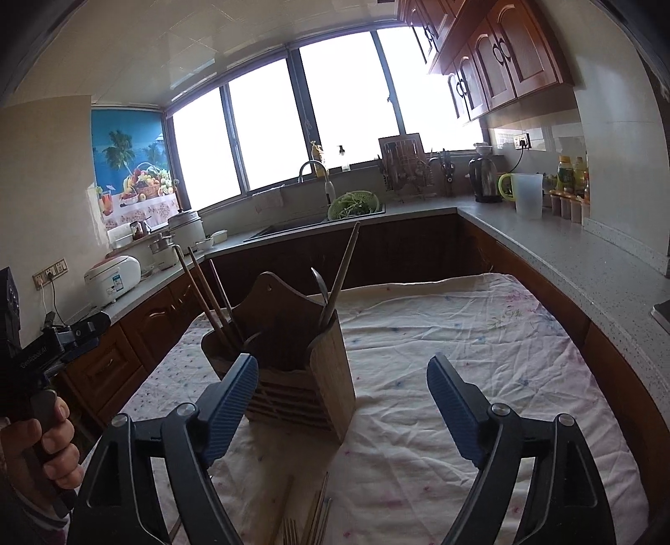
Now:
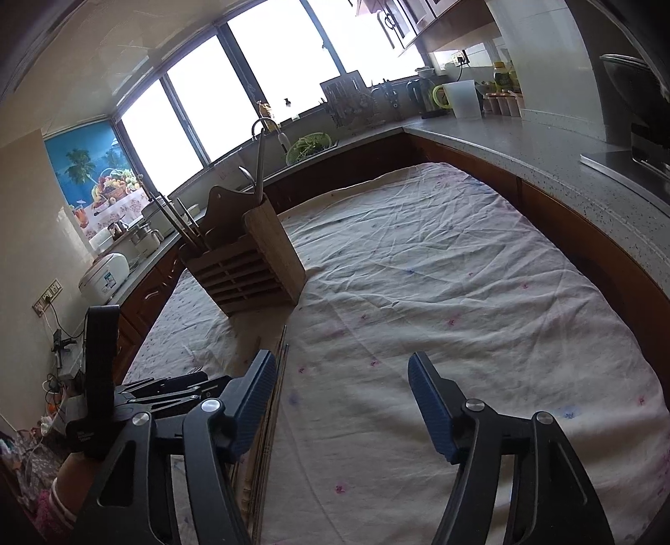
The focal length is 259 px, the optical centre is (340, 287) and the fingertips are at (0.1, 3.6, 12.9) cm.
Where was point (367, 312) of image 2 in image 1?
[430, 483]
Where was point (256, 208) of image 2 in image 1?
[323, 334]
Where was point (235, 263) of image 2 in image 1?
[279, 391]
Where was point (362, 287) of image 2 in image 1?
[427, 447]
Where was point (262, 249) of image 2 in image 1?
[322, 392]
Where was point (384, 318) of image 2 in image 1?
[448, 495]
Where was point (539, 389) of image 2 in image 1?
out of view
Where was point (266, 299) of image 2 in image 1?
[305, 428]
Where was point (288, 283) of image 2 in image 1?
[339, 422]
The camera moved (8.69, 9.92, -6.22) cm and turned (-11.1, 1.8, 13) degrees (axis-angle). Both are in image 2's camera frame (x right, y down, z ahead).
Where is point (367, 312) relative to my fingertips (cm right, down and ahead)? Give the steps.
Same point in image 1: (430, 483)
Lens distortion: too large to triangulate
Depth by eye: about 27.9 cm
Right of the camera = (x - centre x) * depth / focal length = (367 - 340) * 27.9 / 259 = 2.9 cm
Down from the camera = (y - centre y) * depth / focal length = (312 - 287) * 27.9 / 259 = 2.7 cm
From the fingertips = (right, down, depth) - fingertips = (2.9, 2.7, 27.9) - (0.1, 3.6, 12.9) = (2.8, -0.9, 15.0) cm
If I closed now, would that point be between the fingertips? no
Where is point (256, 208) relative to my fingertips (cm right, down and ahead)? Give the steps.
Same point in image 1: (323, 334)
Lens distortion: too large to triangulate
Depth by eye: about 29.4 cm
Right of the camera: about -10.3 cm
Down from the camera: about -9.7 cm
From the fingertips = (right, down, depth) - fingertips = (-10.3, -9.7, 29.4) - (0.1, 3.6, 12.9) = (-10.4, -13.3, 16.5) cm
If I closed now, would that point be between the fingertips? no
